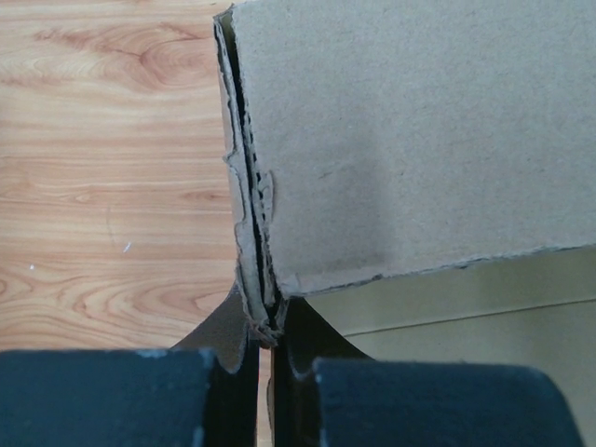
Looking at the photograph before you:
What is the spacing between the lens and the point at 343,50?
73 mm

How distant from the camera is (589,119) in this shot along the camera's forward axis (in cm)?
7.0

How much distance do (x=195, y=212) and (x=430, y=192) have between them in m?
0.209

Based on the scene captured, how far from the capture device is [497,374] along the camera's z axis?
0.110 feet

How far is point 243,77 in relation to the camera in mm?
73

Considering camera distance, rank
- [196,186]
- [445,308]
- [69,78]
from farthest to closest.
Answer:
[69,78], [196,186], [445,308]

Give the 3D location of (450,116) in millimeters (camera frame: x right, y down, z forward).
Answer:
(26, -18, 71)

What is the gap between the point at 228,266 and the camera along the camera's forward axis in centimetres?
24.9

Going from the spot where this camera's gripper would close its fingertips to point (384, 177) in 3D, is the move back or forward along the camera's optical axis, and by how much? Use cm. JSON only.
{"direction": "back", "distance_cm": 8.0}

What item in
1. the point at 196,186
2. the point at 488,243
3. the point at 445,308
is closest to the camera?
the point at 488,243

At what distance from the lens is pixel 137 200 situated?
0.851ft

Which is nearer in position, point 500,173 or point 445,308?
point 500,173

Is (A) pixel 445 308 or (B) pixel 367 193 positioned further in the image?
(A) pixel 445 308

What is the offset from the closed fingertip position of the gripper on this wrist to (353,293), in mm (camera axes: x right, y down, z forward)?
(44, 23, 92)

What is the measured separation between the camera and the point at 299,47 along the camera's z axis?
0.073 metres

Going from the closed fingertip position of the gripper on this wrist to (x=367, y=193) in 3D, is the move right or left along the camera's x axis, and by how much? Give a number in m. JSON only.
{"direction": "right", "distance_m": 0.023}

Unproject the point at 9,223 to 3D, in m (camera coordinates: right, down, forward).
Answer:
(-0.194, 0.000, 0.256)

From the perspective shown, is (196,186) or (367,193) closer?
(367,193)

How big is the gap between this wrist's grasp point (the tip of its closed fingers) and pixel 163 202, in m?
0.138

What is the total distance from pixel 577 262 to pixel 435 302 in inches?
3.39

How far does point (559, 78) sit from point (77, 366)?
83 mm

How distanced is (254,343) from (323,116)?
46 millimetres

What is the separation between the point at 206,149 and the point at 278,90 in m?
0.206

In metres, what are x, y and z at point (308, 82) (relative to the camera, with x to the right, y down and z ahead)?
(0.002, -0.025, 0.072)

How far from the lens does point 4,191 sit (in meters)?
0.261

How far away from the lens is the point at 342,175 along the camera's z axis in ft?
0.224
